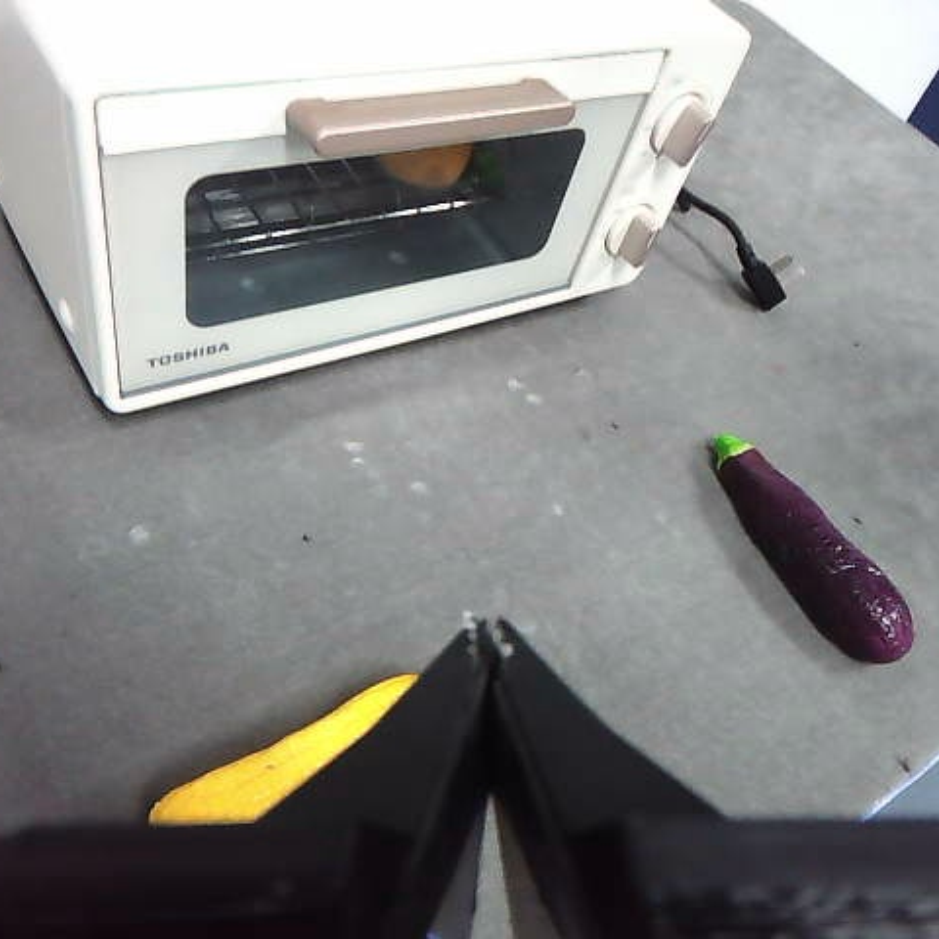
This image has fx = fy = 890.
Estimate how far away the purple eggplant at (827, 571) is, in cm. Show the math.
Actual span ≈ 16.2 cm
Endpoints: (720, 437), (897, 658)
Span in the image = √((897 − 720)² + (658 − 437)²) = 283 px
Depth = focal length × actual span / span in the image = 890 × 16.2 / 283 = 50.9 cm
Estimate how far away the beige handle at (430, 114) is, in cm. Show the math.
Actual span ≈ 2.4 cm
Endpoints: (428, 92), (433, 146)
Span in the image = √((433 − 428)² + (146 − 92)²) = 54 px
Depth = focal length × actual span / span in the image = 890 × 2.4 / 54 = 39.6 cm
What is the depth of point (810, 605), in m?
0.501
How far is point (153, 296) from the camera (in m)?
0.401
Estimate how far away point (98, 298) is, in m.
0.385
